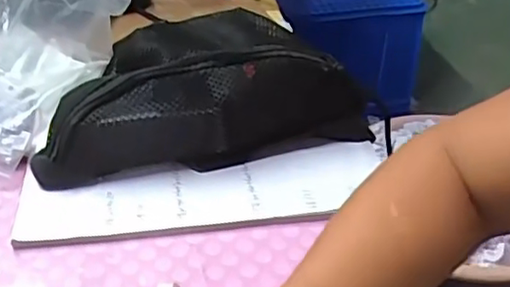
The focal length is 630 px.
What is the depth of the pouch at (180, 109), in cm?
55.0
